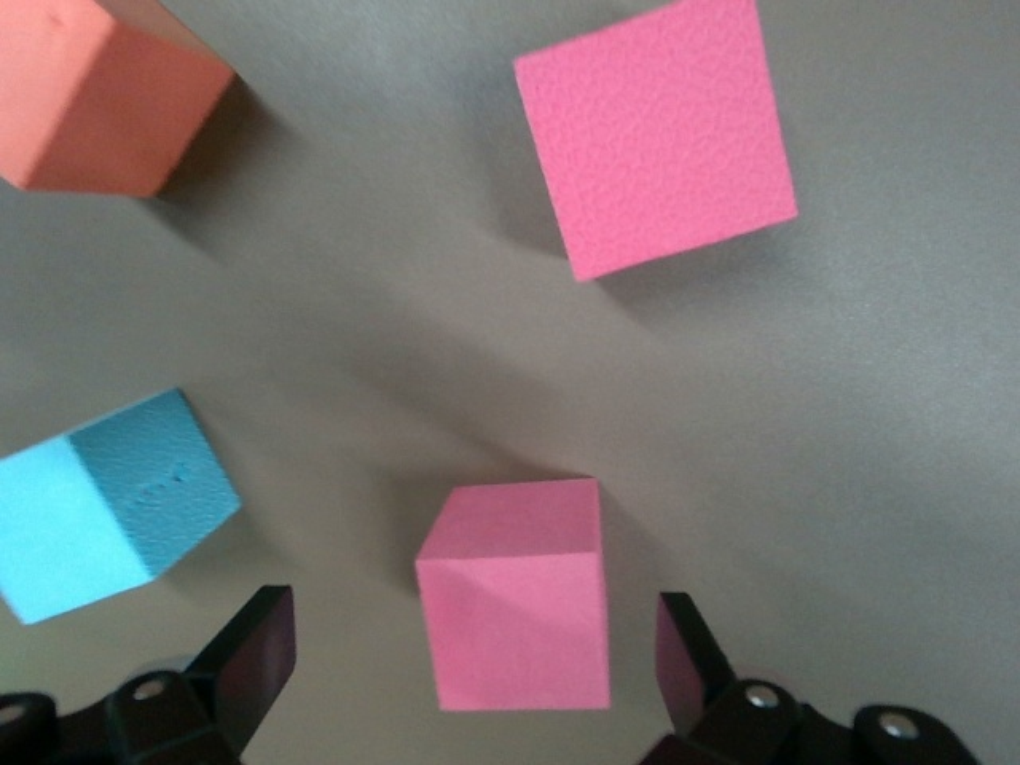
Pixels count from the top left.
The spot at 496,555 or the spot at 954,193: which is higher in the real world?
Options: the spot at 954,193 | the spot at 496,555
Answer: the spot at 496,555
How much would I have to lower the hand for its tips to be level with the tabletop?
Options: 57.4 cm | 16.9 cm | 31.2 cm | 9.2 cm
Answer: 9.2 cm
